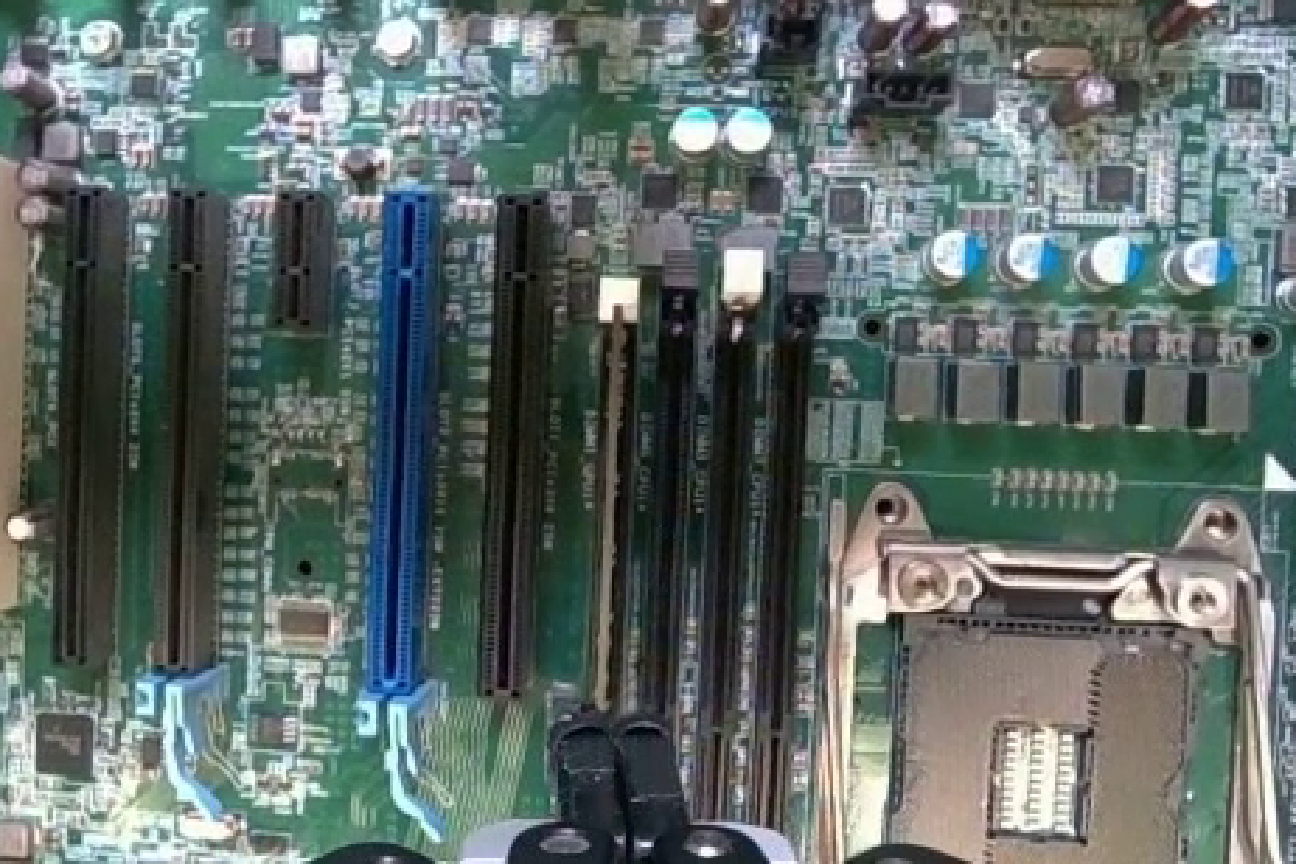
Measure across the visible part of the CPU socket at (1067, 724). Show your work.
Real span ≈ 7.4 cm
Endpoints: (827, 712), (1270, 735)
Span in pixels = √((1270 − 827)² + (735 − 712)²) = 444 px
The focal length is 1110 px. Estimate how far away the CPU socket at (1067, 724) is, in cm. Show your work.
Depth = focal length × real span / span in pixels = 1110 × 7.4 / 444 = 18.5 cm
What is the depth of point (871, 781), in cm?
19.7
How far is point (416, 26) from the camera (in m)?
0.21
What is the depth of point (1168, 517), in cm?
19.2
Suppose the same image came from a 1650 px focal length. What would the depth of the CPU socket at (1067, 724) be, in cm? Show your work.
Depth = focal length × real span / span in pixels = 1650 × 7.4 / 444 = 27.5 cm
